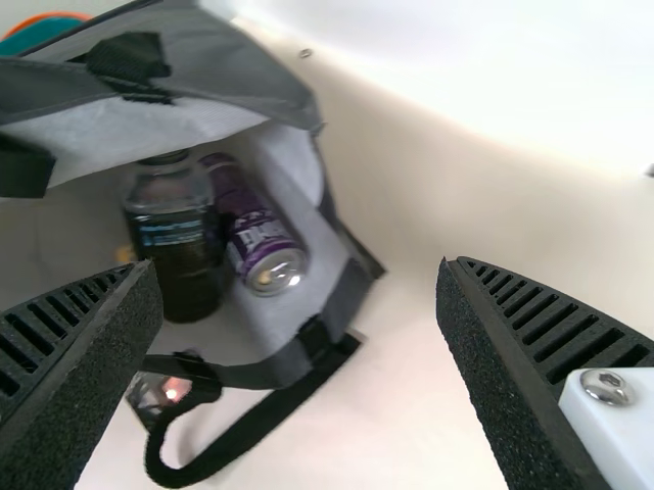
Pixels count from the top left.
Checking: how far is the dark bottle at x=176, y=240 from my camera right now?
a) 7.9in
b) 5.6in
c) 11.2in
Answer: c
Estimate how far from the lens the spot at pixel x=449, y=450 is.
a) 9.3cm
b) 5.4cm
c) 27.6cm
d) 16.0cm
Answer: c
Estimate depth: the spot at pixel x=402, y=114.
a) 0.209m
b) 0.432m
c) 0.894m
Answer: b
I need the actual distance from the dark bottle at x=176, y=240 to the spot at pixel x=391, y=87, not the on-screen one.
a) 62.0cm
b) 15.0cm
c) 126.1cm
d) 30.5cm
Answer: d
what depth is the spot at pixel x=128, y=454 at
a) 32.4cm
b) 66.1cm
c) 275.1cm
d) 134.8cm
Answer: a
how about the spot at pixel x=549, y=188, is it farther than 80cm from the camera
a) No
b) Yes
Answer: a
